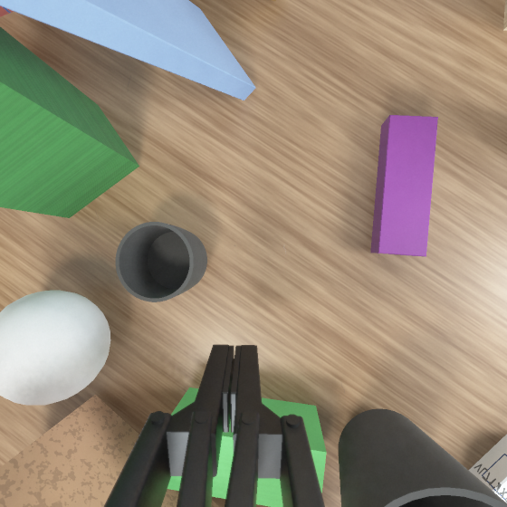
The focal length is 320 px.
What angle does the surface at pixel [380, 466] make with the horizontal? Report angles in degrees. 82
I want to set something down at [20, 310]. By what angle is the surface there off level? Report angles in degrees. 50
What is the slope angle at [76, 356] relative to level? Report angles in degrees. 60
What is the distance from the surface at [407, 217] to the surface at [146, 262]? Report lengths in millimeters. 171
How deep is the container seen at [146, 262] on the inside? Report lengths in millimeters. 37
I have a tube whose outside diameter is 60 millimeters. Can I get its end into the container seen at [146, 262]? nope
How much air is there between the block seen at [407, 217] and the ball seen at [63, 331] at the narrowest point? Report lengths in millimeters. 174
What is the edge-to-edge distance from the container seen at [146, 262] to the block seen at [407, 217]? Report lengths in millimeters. 109
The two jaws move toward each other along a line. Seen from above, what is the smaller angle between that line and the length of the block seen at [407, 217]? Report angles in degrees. 86
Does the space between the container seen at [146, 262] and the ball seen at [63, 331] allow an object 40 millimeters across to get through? nope
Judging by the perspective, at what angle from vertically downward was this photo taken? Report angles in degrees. 5
